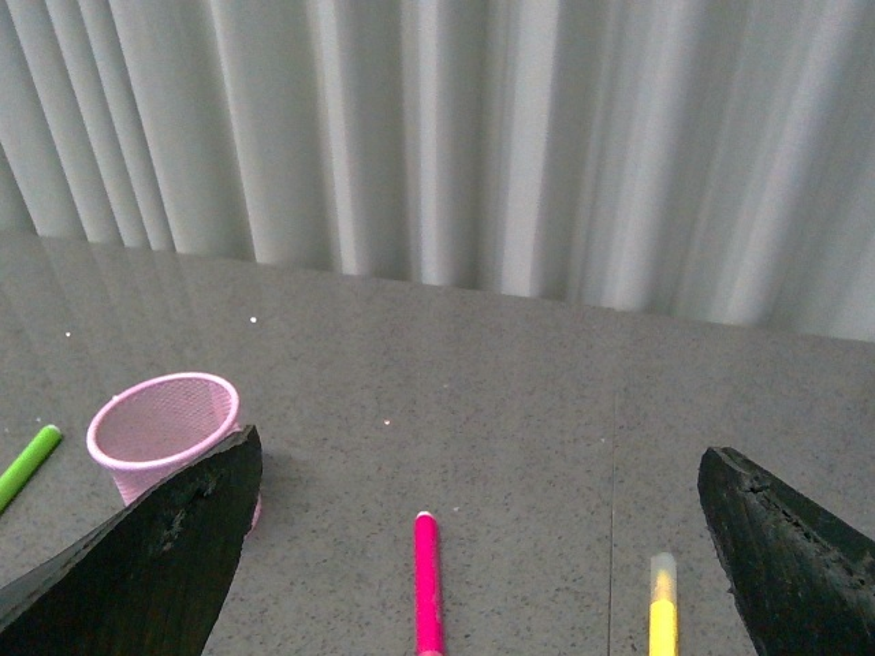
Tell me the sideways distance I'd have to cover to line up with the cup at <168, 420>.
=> 20.0 centimetres left
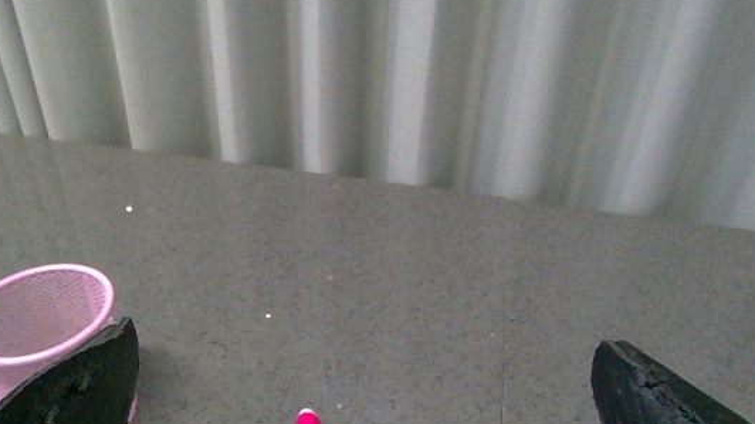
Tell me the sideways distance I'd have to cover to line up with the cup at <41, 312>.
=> 19.9 centimetres left
